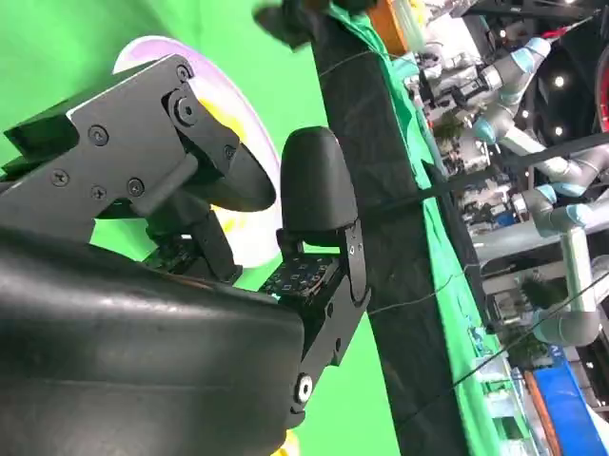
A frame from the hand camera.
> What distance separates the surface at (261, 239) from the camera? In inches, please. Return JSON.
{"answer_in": 13.2}
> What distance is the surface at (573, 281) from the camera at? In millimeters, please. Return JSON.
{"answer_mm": 1109}
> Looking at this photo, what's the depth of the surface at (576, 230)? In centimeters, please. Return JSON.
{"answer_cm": 113.7}
